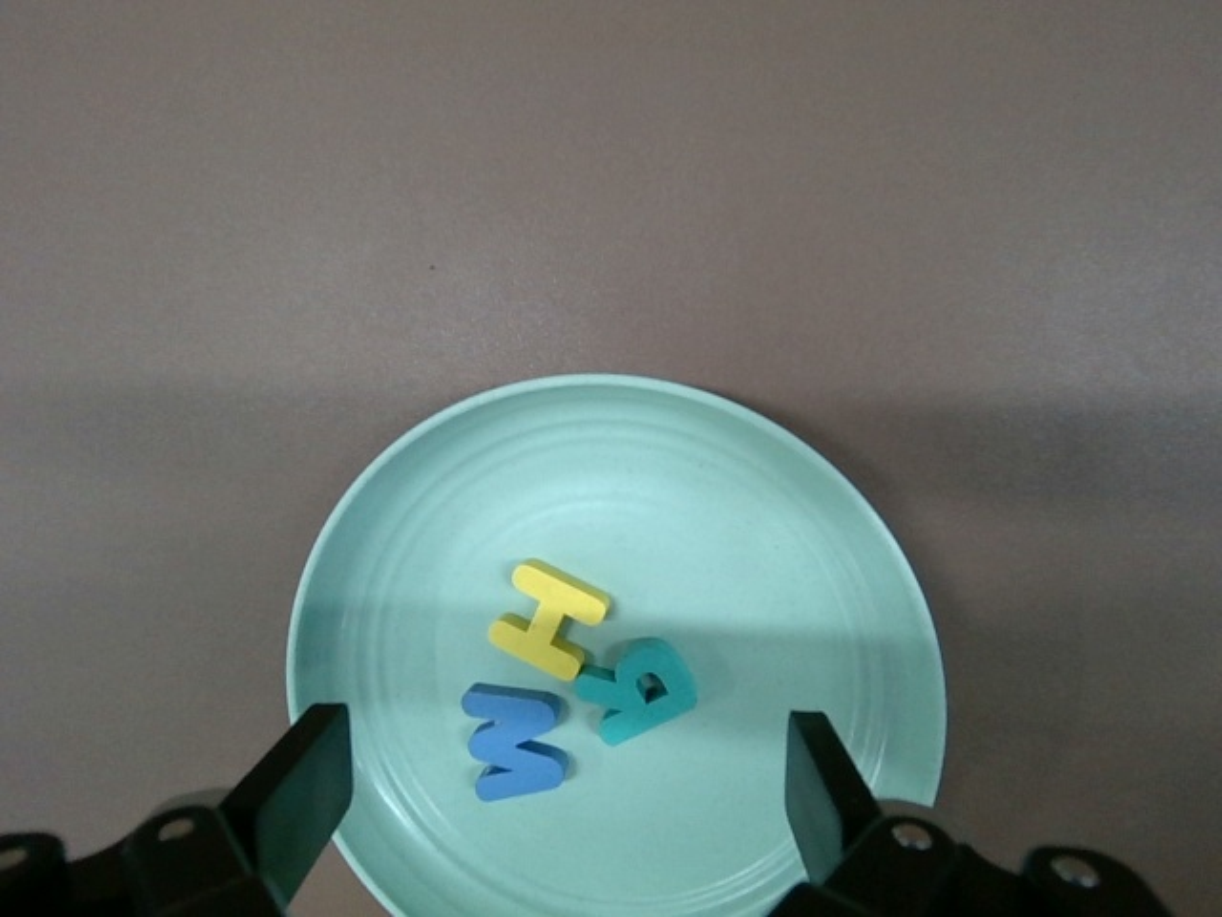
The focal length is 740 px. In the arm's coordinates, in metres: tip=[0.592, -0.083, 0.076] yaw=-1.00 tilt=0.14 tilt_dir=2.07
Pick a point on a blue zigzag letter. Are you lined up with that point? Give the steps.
Blue zigzag letter: pixel (524, 765)
Spot straight below the gripper: (617, 639)
Gap right in the picture: about -0.032 m
Gap up in the picture: about -0.042 m
Picture right, in the arm's axes = (cos(yaw), sin(yaw)) = (cos(-1.00), sin(-1.00)) = (0.540, -0.841)
Picture up, in the arm's axes = (-sin(yaw), cos(yaw)) = (0.841, 0.540)
Move = gap right * picture right + gap up * picture up = -0.032 * (0.540, -0.841) + (-0.042) * (0.841, 0.540) = (-0.053, 0.004) m
Goal = tip + move = (0.592, -0.083) + (-0.053, 0.004) = (0.539, -0.079) m
Length of the move = sqrt((-0.053)^2 + 0.004^2) = 0.053 m
Lined up (within 0.02 m)? 0.053 >= 0.02, so no
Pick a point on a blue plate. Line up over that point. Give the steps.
Blue plate: pixel (732, 545)
Spot straight below the gripper: (617, 639)
Gap right in the picture: about 0.037 m
Gap up in the picture: about 0.031 m
Picture right, in the arm's axes = (cos(yaw), sin(yaw)) = (cos(-1.00), sin(-1.00)) = (0.540, -0.841)
Picture up, in the arm's axes = (-sin(yaw), cos(yaw)) = (0.841, 0.540)
Move = gap right * picture right + gap up * picture up = 0.037 * (0.540, -0.841) + 0.031 * (0.841, 0.540) = (0.046, -0.014) m
Goal = tip + move = (0.592, -0.083) + (0.046, -0.014) = (0.638, -0.097) m
Length of the move = sqrt(0.046^2 + (-0.014)^2) = 0.048 m
Already lined up (within 0.02 m)? 0.048 >= 0.02, so no
